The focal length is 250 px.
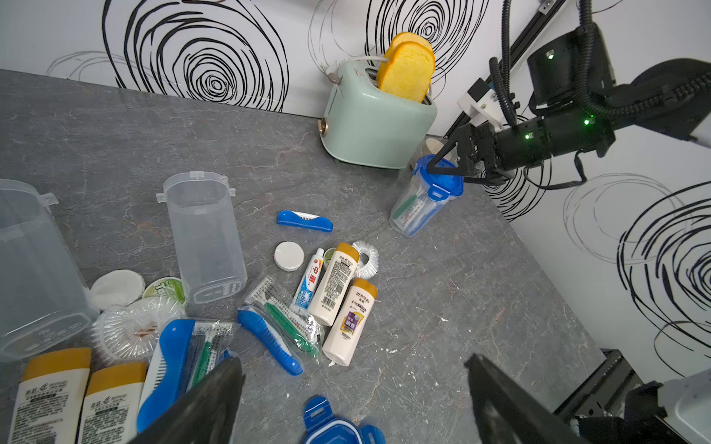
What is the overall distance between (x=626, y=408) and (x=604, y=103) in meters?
0.405

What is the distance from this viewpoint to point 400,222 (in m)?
0.504

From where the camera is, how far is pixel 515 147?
1.133 ft

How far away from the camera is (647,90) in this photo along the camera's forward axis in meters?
0.247

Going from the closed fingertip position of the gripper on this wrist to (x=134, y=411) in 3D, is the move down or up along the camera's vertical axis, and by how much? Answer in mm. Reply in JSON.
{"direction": "down", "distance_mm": 107}

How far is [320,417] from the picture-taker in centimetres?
29.1

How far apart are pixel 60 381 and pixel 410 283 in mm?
437

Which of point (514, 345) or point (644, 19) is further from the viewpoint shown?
point (644, 19)

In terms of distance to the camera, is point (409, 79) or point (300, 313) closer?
point (300, 313)

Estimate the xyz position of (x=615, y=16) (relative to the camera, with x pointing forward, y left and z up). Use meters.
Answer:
(0.566, -0.600, 0.446)

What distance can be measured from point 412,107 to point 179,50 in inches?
17.87

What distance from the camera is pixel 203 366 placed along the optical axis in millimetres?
258

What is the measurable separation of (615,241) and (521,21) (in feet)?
1.922

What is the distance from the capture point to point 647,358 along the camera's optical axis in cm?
55.2

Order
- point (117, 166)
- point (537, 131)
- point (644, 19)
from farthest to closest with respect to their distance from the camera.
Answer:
point (644, 19), point (117, 166), point (537, 131)

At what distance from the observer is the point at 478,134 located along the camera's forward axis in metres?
0.357

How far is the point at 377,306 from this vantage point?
1.333 ft

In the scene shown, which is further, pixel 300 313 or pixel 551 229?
pixel 551 229

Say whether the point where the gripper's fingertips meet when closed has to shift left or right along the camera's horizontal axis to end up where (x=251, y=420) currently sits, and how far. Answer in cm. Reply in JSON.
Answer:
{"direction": "left", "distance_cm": 11.0}

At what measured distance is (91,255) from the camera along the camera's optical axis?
0.961 ft

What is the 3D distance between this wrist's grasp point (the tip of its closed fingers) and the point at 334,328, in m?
0.260

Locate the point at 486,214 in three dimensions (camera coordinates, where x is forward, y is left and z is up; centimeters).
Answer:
(70.8, -38.1, 2.7)

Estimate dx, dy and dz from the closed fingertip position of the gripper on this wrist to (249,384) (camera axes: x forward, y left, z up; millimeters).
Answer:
(189, 119, -121)

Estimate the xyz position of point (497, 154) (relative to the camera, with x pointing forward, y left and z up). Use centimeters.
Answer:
(35.7, -20.7, 9.5)

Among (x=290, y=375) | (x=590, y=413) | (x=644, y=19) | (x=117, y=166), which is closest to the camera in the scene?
(x=290, y=375)

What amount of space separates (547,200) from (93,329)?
0.933 meters

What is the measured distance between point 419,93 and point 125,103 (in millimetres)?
543
